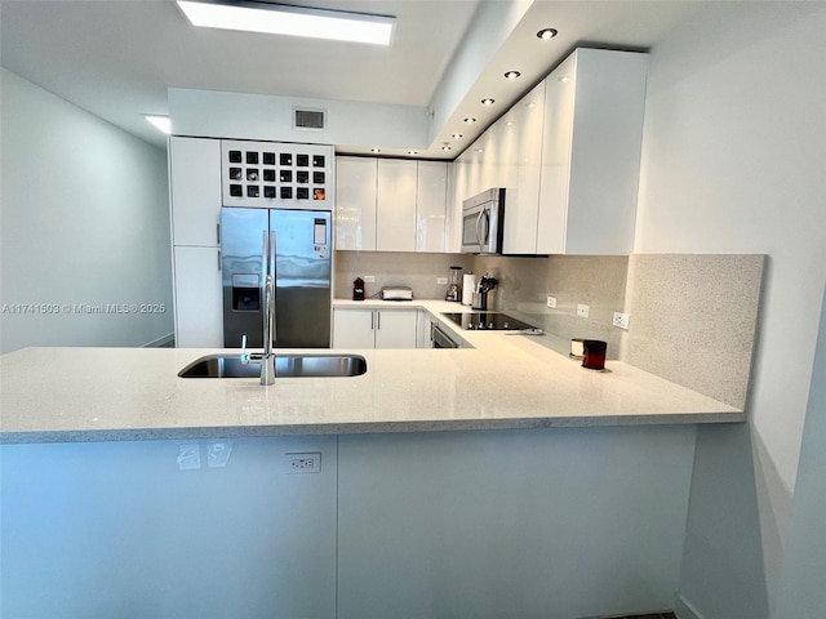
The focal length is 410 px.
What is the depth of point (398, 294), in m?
4.137
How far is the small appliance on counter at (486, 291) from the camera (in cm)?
366.0
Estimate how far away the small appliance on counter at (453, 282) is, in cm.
438.7
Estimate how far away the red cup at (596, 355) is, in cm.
177.2
